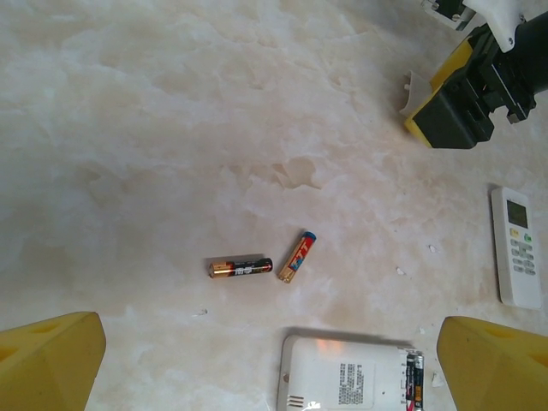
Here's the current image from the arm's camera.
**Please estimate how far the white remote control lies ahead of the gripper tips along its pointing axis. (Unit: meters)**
0.230 m.

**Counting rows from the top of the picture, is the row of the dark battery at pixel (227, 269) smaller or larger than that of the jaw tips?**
Smaller.

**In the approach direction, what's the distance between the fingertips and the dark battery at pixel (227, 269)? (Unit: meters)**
0.109 m.

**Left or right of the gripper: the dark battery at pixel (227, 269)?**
Left.

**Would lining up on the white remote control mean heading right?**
Yes.

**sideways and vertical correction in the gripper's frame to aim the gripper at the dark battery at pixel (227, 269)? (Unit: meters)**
0.028 m to the left, then 0.059 m down.

